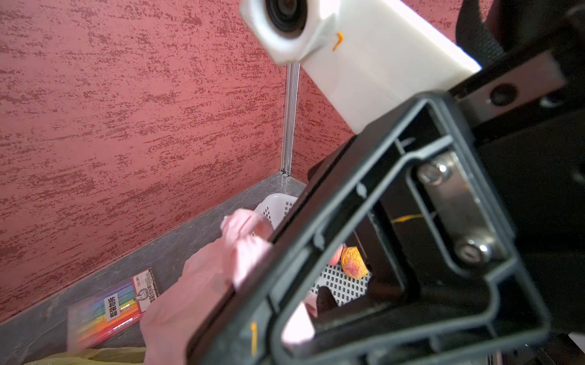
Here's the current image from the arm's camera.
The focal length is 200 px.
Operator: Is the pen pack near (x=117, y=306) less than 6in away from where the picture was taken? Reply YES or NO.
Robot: NO
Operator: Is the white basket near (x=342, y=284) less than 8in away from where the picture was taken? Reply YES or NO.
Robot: NO
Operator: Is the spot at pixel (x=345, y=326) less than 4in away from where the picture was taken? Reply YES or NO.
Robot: YES
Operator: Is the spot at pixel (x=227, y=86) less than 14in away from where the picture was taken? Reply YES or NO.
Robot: NO
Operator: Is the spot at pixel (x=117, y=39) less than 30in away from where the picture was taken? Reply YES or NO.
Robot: YES
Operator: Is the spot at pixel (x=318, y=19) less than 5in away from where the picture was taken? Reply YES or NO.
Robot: YES
